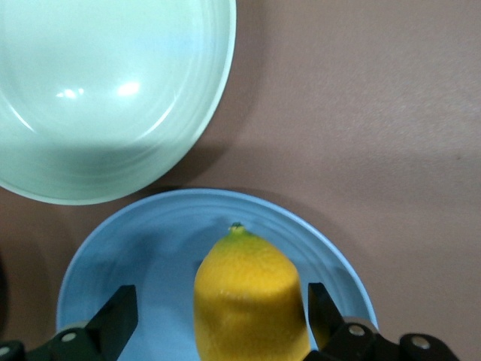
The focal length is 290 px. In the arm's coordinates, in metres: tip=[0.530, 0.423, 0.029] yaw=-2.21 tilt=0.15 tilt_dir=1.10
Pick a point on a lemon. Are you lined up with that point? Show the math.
Lemon: at (249, 317)
Where the gripper would land: (223, 287)
Error right in the image ≈ 0.018 m
Error up in the image ≈ 0.004 m
Image right, in the arm's axes = (cos(yaw), sin(yaw)) = (cos(-2.21), sin(-2.21)) = (-0.597, -0.803)
Image up, in the arm's axes = (-sin(yaw), cos(yaw)) = (0.803, -0.597)
Move = error right × image right + error up × image up = 0.018 × (-0.597, -0.803) + 0.004 × (0.803, -0.597) = (-0.008, -0.017) m
Target = tip + move = (0.530, 0.423) + (-0.008, -0.017) = (0.522, 0.406) m
Length of the move = √((-0.008)² + (-0.017)²) = 0.019 m
Lined up (within 0.02 m)? 0.019 < 0.02, so yes
